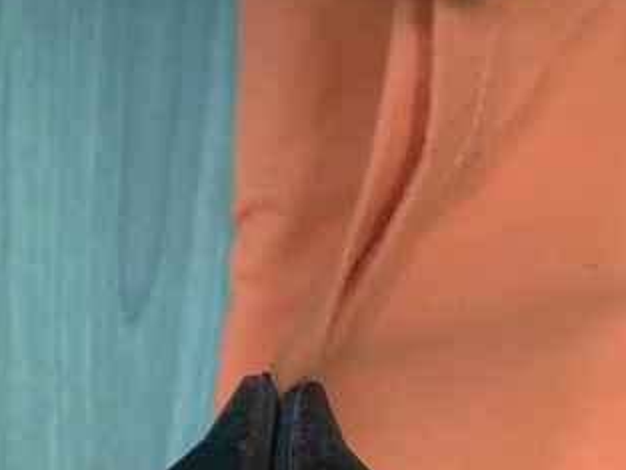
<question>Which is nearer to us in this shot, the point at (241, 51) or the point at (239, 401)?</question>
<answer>It's the point at (239, 401).</answer>
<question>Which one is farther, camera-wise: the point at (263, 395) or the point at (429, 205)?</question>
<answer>The point at (429, 205) is more distant.</answer>
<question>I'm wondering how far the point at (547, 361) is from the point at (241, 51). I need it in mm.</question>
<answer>It's about 109 mm.</answer>
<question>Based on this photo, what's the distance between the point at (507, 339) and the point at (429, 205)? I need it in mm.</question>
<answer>Somewhere around 40 mm.</answer>
